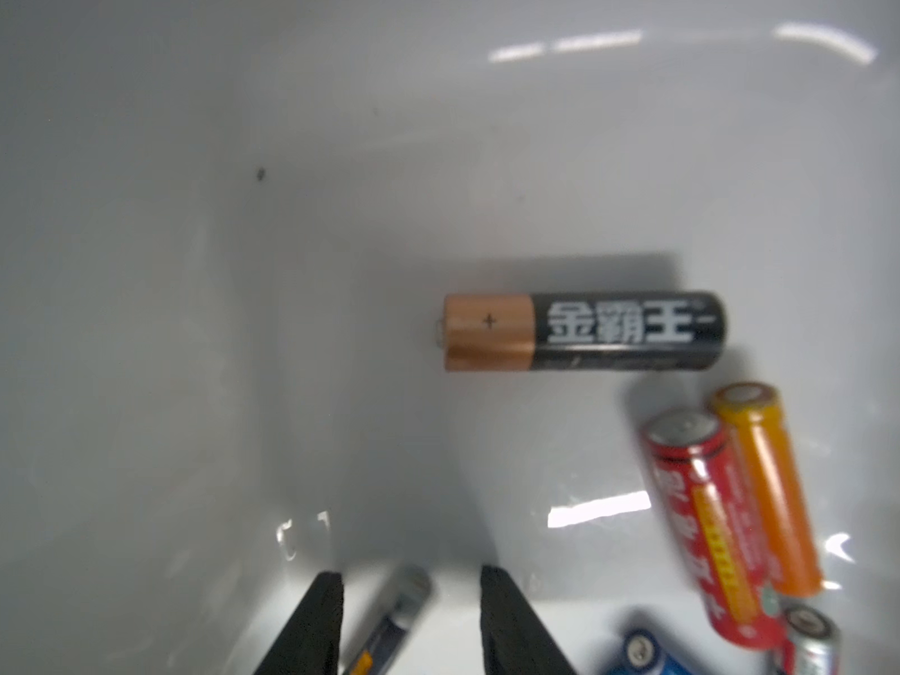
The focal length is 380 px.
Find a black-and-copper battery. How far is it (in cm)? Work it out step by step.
Position in the image: (645, 329)
Opposite edges: (439, 331), (725, 330)
Size in pixels = sqrt((725 - 439)^2 + (331 - 330)^2) = 286 px
True size: about 4.7 cm
Depth = focal length * true size / size in pixels = 380 * 4.7 / 286 = 6.2 cm
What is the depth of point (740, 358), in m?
0.074
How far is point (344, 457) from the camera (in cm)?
8.9
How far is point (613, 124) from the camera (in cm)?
6.5
